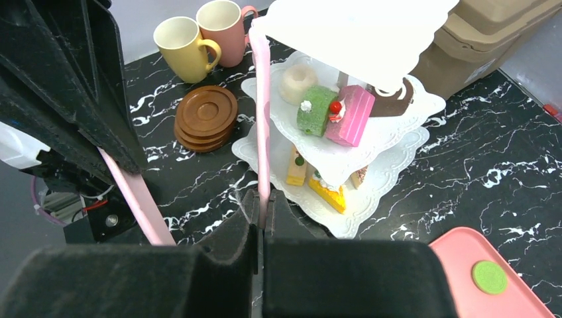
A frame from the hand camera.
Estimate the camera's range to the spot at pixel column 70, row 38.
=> I'd estimate 12 centimetres.
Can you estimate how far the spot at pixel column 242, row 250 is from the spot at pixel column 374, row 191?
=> Looks like 41 centimetres.
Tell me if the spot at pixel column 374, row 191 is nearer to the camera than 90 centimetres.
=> yes
